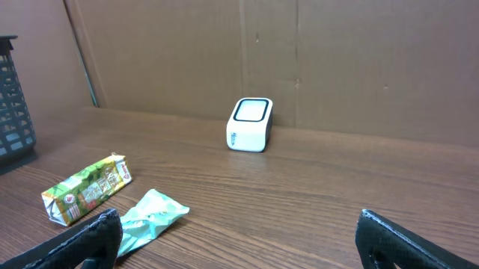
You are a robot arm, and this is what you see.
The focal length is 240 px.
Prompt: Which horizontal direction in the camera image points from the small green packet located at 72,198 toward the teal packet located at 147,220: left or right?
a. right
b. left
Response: a

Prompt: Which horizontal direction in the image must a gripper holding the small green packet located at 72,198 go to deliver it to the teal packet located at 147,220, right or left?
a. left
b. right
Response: b

